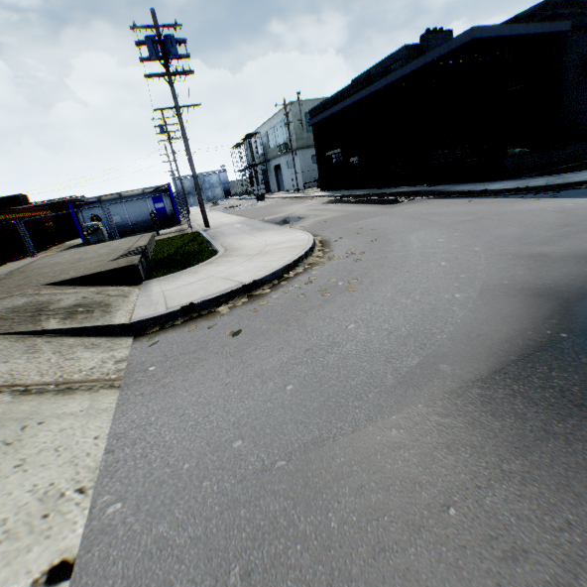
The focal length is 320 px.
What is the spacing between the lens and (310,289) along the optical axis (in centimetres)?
595

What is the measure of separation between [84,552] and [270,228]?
38.9ft

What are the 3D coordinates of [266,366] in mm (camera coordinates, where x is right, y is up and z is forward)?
(-322, -852, 3713)

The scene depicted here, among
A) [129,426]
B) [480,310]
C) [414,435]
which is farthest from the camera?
[480,310]

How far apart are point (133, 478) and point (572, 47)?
77.2 ft

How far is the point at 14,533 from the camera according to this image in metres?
2.07

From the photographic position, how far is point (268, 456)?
2492 mm

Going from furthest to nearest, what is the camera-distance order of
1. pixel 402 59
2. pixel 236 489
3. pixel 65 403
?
pixel 402 59 > pixel 65 403 > pixel 236 489

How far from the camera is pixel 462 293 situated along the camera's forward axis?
4658 millimetres

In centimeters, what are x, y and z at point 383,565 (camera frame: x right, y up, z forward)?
(48, -145, 171)

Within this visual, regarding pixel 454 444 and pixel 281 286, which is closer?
pixel 454 444

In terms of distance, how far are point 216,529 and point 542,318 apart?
3.93m

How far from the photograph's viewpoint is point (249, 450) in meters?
2.58

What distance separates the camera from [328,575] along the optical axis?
5.58 feet

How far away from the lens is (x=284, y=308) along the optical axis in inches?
207

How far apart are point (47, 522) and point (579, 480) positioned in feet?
11.4

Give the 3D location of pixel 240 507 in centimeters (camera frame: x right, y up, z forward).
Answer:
(-36, -144, 214)

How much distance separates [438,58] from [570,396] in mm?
16604

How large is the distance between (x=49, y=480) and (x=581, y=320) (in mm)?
5320

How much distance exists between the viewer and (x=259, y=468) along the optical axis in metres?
2.40

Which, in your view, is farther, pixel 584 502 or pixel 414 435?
pixel 414 435

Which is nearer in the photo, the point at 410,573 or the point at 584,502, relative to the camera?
the point at 410,573

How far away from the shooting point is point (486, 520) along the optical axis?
6.03 ft
